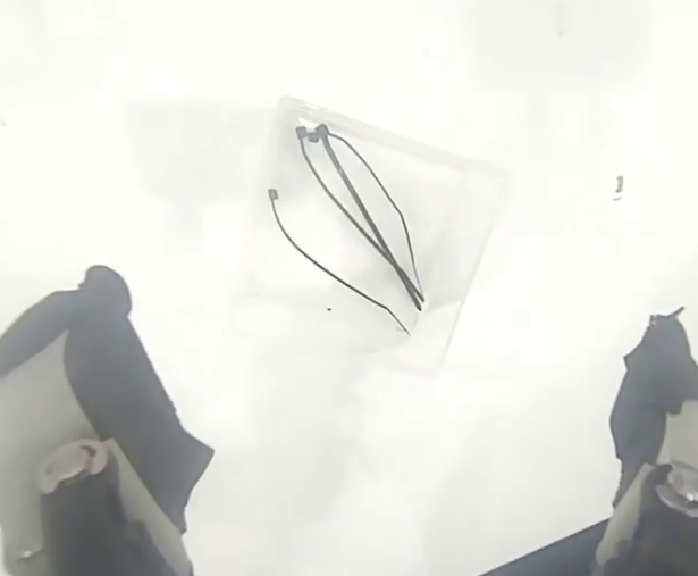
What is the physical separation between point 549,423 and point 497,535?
0.083m

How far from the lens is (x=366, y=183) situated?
0.763 feet

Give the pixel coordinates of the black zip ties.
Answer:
(359, 223)

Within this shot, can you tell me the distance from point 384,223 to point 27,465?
0.177 metres

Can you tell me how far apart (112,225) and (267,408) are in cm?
11.1

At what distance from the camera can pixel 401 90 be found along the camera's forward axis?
22.2 cm

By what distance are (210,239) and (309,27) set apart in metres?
0.098

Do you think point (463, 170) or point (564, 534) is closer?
point (463, 170)

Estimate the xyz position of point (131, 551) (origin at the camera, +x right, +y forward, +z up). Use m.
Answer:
(-0.031, 0.075, -0.038)

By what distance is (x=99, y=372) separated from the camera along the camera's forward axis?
0.327ft

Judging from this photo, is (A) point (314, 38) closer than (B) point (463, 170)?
Yes

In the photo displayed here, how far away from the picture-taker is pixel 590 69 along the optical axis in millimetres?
226

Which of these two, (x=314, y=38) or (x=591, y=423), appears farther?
(x=591, y=423)

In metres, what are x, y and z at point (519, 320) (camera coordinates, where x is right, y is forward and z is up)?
(0.092, 0.261, -0.018)

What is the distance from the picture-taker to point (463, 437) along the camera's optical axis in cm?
28.0

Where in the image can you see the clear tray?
(467, 244)

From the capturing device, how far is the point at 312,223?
0.235 metres

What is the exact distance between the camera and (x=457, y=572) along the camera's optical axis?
0.309 metres

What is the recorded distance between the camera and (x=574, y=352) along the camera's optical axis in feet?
0.887
